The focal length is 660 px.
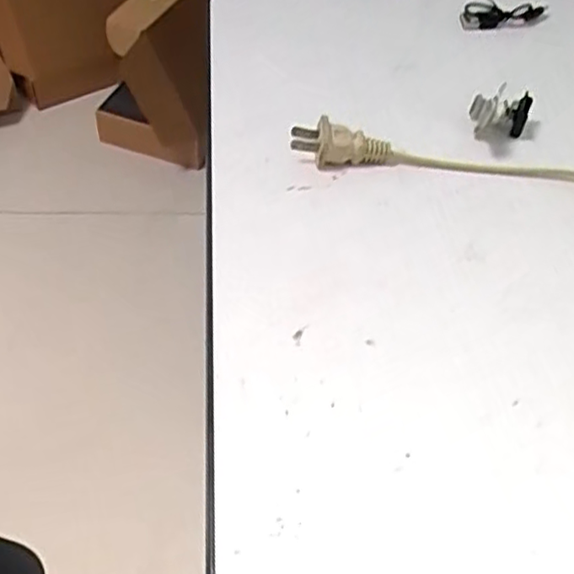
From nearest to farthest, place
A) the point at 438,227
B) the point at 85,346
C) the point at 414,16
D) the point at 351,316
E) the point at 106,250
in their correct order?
the point at 351,316 < the point at 438,227 < the point at 414,16 < the point at 106,250 < the point at 85,346

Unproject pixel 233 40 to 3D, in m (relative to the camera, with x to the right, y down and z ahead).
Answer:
(-0.035, -0.158, 0.422)

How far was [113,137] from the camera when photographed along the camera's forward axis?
1343 mm

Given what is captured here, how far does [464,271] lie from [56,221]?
1112 mm

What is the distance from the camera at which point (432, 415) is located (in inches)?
10.98

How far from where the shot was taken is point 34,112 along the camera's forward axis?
1425 millimetres

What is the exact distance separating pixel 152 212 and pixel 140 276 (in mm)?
147

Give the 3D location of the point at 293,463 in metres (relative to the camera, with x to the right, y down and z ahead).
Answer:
(0.003, 0.069, 0.261)

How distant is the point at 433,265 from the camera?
33.1cm

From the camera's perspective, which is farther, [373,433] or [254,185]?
[254,185]

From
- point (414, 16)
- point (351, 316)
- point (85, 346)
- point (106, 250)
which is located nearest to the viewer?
point (351, 316)

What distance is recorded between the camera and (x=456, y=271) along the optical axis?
1.085 ft

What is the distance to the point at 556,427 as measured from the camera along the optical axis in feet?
0.932

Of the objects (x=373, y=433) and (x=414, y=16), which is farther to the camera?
(x=414, y=16)

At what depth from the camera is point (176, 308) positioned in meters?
1.476

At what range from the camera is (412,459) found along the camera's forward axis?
10.53 inches

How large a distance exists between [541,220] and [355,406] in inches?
6.43

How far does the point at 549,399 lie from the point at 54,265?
4.093 ft

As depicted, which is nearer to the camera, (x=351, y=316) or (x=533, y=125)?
(x=351, y=316)

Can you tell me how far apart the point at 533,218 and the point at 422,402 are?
142mm

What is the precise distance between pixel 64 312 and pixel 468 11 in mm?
1186

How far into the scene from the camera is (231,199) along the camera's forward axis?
0.354 m

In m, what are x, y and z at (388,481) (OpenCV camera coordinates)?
(0.039, 0.075, 0.260)
